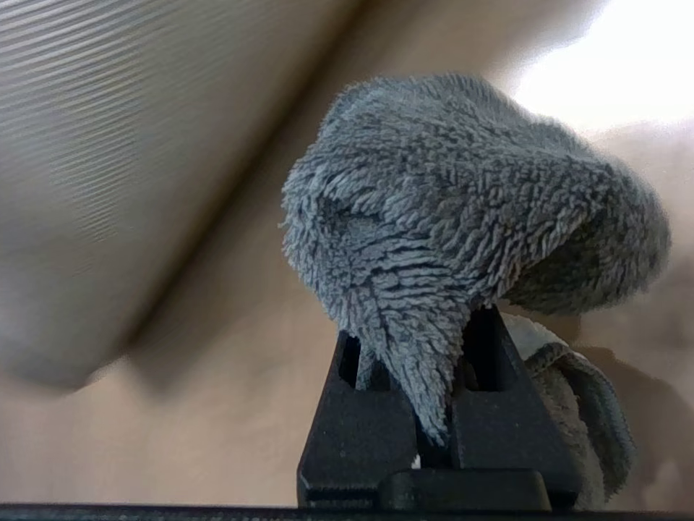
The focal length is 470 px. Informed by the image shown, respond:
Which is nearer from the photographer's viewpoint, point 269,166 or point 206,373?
point 269,166

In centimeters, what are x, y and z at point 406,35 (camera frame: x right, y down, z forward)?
(3.3, -12.4, 25.6)

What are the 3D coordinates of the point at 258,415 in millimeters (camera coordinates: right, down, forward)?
(-71, 125, 378)

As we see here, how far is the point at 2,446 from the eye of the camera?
77.6cm

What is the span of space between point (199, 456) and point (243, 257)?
7.94 inches

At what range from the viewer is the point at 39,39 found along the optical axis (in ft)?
0.647

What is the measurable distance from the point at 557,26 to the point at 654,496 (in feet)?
0.715

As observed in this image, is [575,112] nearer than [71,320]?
Yes

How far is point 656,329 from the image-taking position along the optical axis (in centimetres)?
19.4

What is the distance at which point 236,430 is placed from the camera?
0.397 metres

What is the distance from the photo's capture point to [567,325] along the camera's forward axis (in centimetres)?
21.6

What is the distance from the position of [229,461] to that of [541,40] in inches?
15.32

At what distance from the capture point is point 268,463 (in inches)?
14.80

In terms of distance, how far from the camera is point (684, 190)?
0.602 feet

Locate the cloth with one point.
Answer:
(460,210)

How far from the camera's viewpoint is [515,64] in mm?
221

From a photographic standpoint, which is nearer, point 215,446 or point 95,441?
point 215,446

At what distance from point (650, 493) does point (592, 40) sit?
20.5cm
